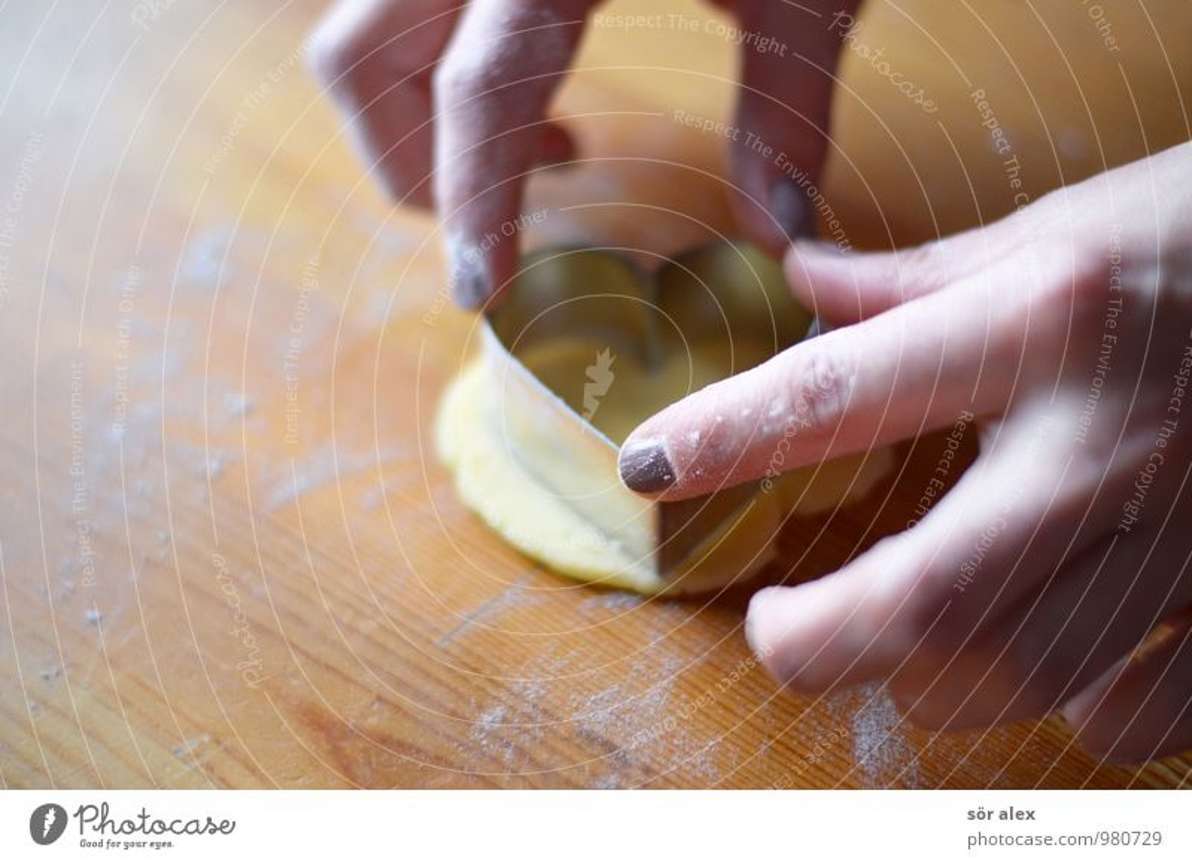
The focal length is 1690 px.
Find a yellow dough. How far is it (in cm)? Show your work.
Pixel: (592, 546)
Opposite edges: (440, 456), (864, 492)
Size in pixels = √((864 − 440)² + (492 − 456)²) = 426 px
Physical size ≈ 7.1 cm
Distance from the camera = focal length × physical size / size in pixels = 1690 × 7.1 / 426 = 28.2 cm
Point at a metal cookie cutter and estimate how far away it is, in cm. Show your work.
Pixel: (623, 376)
Opposite edges: (632, 263), (653, 590)
Size in pixels = √((653 − 632)² + (590 − 263)²) = 328 px
Physical size ≈ 5.7 cm
Distance from the camera = focal length × physical size / size in pixels = 1690 × 5.7 / 328 = 29.4 cm
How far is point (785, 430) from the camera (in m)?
0.248
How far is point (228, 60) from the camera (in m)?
0.338
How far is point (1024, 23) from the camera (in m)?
0.348
